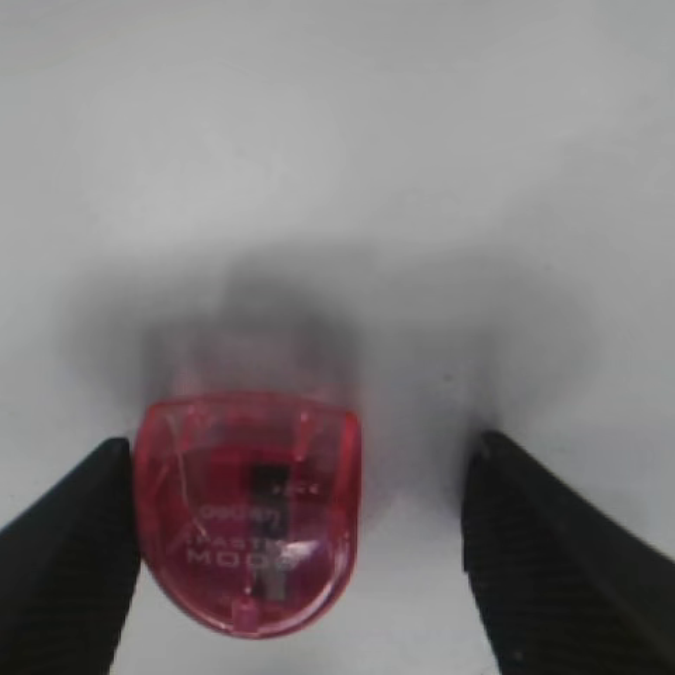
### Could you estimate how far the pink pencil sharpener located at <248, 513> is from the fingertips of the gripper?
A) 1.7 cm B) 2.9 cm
A

